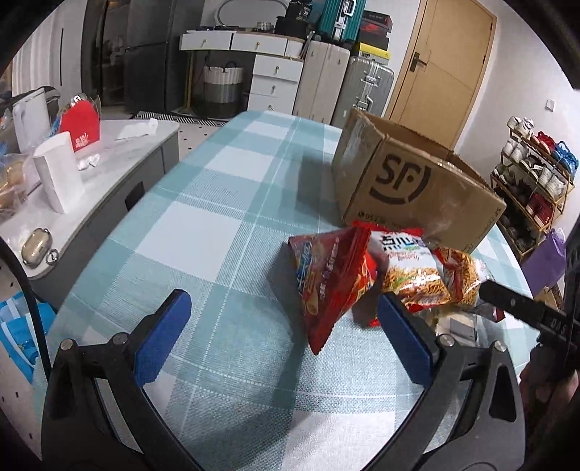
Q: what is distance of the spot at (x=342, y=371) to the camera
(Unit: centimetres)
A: 12.0
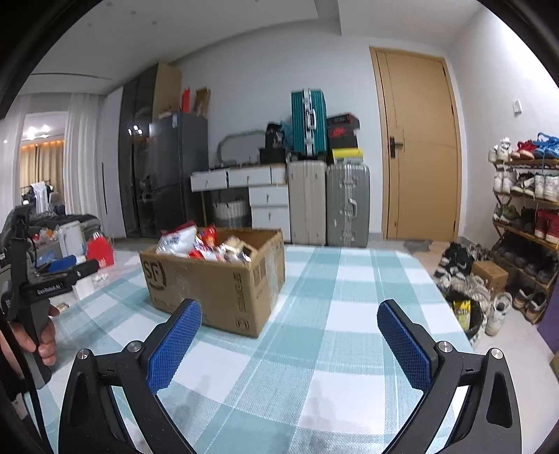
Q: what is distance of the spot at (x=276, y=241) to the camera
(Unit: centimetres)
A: 31.7
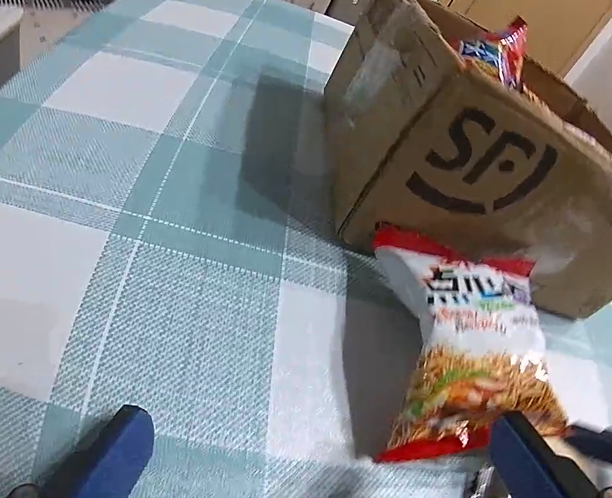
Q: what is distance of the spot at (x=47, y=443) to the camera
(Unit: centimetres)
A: 8.8
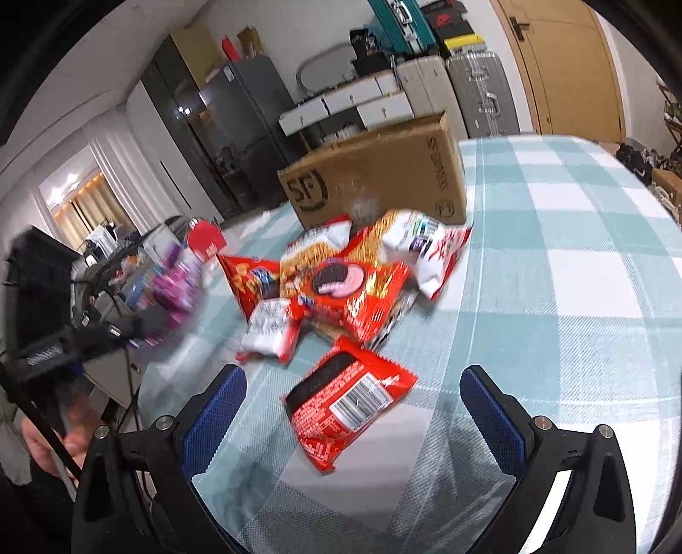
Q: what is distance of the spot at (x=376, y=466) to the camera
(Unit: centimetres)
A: 12.8
